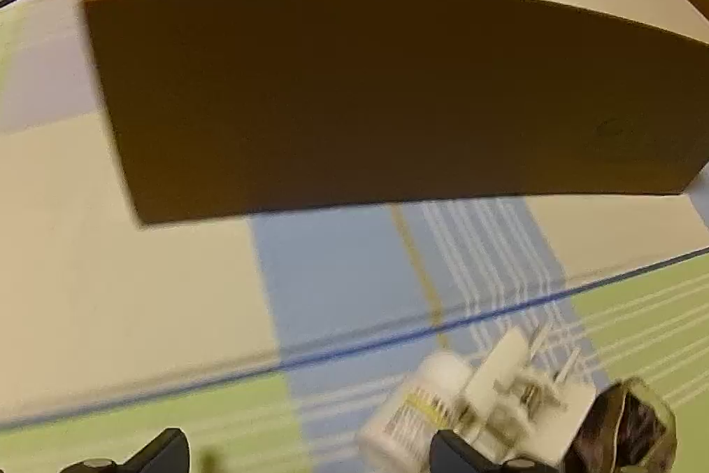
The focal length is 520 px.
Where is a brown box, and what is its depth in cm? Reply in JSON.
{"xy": [333, 87], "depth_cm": 17.8}
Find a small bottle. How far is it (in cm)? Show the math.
Location: (423, 406)
Edges: (378, 470), (456, 354)
Apparent span = sqrt((456 - 378)^2 + (470 - 354)^2) = 140 px
Real span ≈ 5.2 cm
Depth = focal length * real span / apparent span = 520 * 5.2 / 140 = 19.3 cm
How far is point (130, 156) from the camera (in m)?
0.190
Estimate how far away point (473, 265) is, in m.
0.239
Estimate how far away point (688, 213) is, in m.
0.278
